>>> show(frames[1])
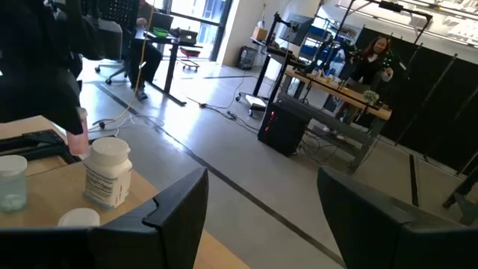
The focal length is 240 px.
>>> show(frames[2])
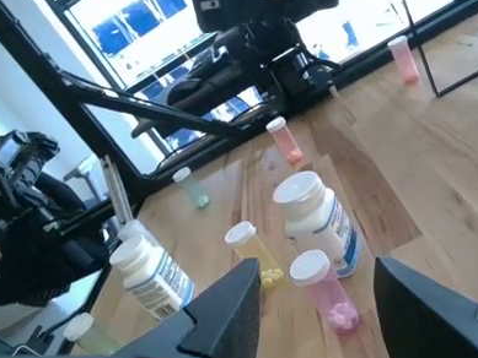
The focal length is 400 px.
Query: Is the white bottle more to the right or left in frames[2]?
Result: right
